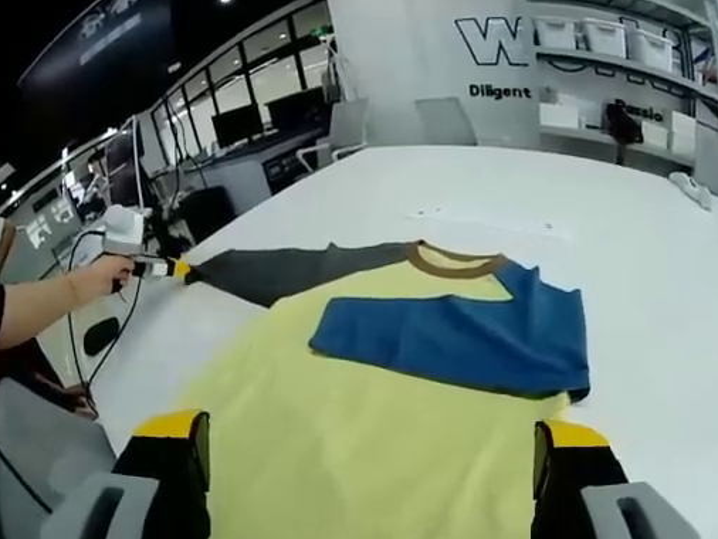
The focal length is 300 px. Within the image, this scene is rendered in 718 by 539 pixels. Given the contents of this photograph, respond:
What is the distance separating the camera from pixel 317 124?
2549 millimetres

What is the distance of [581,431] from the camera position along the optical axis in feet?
0.239

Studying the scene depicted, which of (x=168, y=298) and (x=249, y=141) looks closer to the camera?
(x=168, y=298)

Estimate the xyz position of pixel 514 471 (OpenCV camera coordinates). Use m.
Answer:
(0.111, 0.144, 0.157)

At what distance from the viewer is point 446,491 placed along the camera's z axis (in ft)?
0.525

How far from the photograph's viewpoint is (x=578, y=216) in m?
0.431

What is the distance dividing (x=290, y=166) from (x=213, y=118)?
3.336 ft

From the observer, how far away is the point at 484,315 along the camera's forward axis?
0.940ft

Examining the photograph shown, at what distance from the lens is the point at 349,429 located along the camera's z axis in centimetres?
22.0

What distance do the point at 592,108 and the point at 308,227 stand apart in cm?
230.4

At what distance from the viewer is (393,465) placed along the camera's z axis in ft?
0.609

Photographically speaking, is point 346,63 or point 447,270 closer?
point 447,270

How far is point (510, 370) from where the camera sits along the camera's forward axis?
227 mm

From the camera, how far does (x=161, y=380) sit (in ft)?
0.978

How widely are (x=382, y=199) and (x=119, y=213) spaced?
0.505 m

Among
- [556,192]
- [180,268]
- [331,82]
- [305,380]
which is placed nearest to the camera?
[305,380]

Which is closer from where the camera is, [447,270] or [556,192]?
[447,270]

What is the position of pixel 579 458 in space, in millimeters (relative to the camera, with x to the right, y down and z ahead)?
(69, 58, 60)

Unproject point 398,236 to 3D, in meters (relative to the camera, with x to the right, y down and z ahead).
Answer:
(0.062, -0.053, 0.474)

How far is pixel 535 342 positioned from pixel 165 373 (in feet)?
1.399

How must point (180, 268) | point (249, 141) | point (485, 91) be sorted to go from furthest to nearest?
point (249, 141) → point (485, 91) → point (180, 268)

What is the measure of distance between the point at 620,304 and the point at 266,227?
65.0 cm

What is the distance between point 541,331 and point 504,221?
0.256 m
